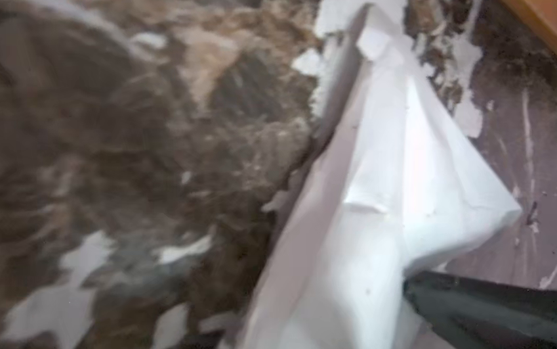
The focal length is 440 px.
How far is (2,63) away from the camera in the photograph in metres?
0.06

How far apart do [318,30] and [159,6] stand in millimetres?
37

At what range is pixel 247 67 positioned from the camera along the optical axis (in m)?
0.09

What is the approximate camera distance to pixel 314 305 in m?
0.10

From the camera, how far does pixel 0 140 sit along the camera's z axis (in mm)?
65

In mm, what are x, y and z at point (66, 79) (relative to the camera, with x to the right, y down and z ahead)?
(-34, -14, 69)

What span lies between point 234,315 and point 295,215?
0.082ft

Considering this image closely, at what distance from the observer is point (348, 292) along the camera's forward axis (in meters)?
0.10

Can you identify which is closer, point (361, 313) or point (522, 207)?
point (361, 313)

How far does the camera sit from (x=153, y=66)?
0.08 m

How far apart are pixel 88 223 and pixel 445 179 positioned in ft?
0.30

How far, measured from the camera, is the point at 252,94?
0.09 m

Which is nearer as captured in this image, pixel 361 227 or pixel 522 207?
pixel 361 227

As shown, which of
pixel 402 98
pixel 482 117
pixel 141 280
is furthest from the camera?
pixel 482 117

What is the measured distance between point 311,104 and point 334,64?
11 mm

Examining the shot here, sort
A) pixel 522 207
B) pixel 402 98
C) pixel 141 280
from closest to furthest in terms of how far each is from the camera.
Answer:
pixel 141 280 < pixel 402 98 < pixel 522 207

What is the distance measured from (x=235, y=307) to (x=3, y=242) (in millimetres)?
49

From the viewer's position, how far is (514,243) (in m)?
0.19

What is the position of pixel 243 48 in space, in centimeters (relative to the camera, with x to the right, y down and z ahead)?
(-0.7, -2.4, 8.7)

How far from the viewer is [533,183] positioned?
18.8cm

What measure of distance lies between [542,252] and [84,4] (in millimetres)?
217

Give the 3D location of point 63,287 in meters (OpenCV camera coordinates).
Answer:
(-0.036, 0.018, 0.076)

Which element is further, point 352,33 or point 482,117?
point 482,117
